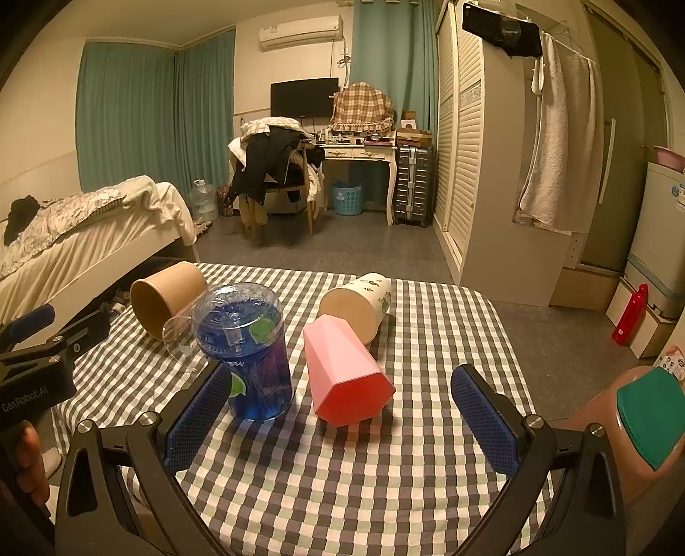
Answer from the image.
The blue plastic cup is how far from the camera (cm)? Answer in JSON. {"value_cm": 17.2}
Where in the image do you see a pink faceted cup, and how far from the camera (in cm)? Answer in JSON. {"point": [347, 376], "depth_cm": 18.7}
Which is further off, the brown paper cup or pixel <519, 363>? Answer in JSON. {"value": "pixel <519, 363>"}
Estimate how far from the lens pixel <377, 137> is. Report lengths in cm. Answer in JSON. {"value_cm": 207.8}
